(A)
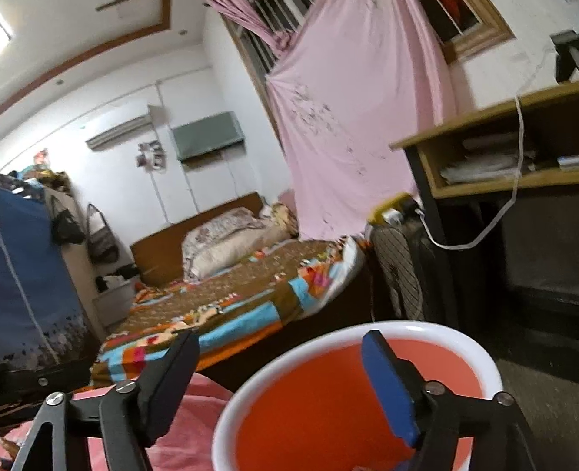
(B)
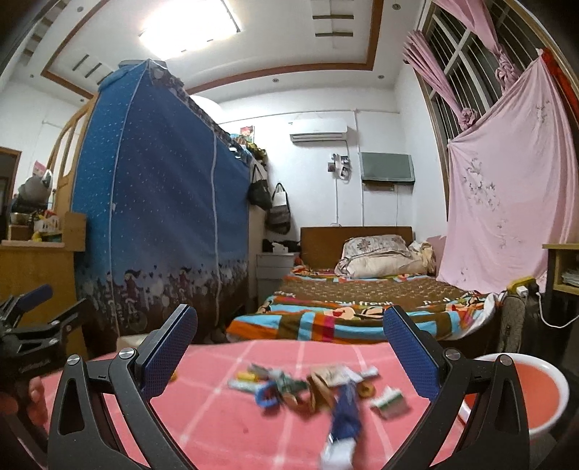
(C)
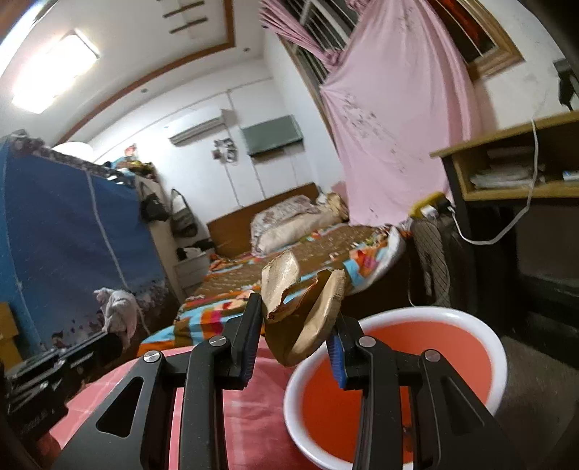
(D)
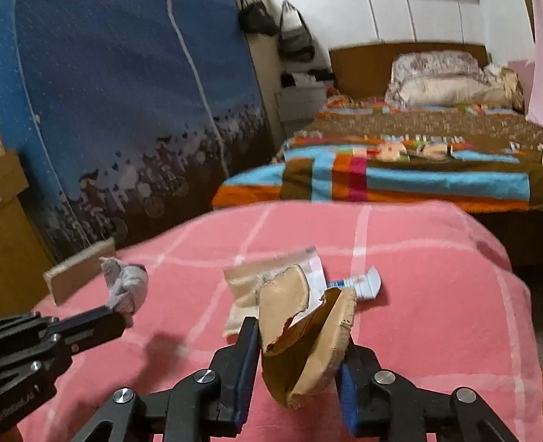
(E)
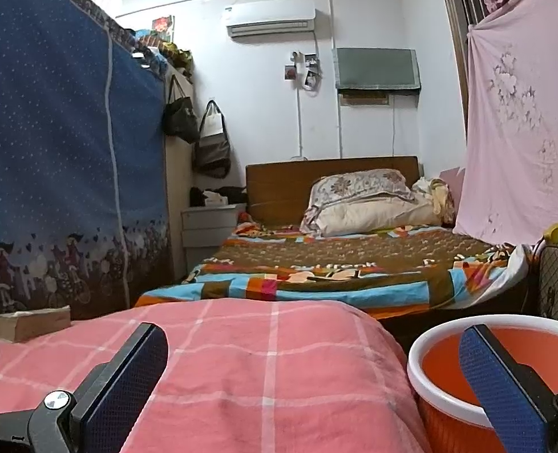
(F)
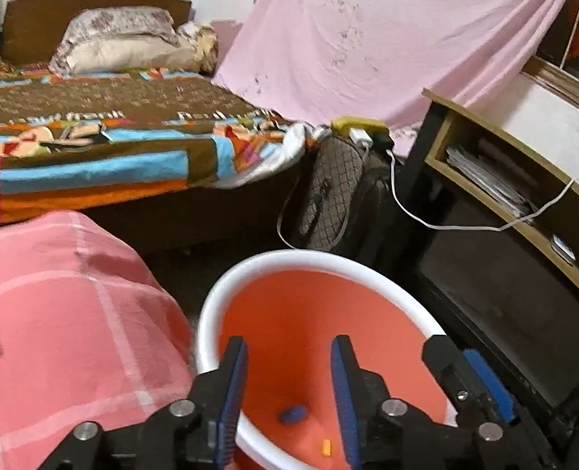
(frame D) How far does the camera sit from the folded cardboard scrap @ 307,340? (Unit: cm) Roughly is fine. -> Maybe 9 cm.
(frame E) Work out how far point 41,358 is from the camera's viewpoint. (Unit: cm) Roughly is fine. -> Roughly 33 cm.
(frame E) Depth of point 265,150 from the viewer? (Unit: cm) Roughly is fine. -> Close to 293 cm.
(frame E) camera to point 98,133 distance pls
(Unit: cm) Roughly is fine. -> Point 98,133 sits about 134 cm away.
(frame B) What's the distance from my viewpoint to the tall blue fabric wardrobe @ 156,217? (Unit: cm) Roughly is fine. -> Roughly 89 cm.
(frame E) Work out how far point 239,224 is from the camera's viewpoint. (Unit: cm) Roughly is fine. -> It's 256 cm away.
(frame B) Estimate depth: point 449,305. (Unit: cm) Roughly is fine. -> Close to 85 cm.
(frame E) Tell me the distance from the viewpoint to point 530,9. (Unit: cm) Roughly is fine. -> About 104 cm.
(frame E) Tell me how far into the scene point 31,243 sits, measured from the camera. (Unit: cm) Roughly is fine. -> Roughly 92 cm from the viewpoint.
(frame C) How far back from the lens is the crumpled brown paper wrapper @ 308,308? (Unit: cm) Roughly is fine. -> Somewhere near 10 cm.
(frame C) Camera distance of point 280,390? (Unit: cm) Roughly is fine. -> The camera is 26 cm from point 280,390.
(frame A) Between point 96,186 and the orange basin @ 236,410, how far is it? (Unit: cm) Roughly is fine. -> 294 cm or so.
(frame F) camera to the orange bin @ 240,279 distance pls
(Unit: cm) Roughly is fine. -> Somewhere near 32 cm.
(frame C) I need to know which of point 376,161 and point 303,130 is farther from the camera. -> The more distant is point 303,130.
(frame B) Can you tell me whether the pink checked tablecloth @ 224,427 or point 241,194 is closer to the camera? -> The pink checked tablecloth @ 224,427 is closer to the camera.
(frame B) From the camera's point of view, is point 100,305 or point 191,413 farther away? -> That would be point 100,305.
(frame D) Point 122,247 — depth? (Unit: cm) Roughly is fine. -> Roughly 85 cm from the viewpoint.
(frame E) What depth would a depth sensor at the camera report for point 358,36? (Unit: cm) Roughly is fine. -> Roughly 279 cm.
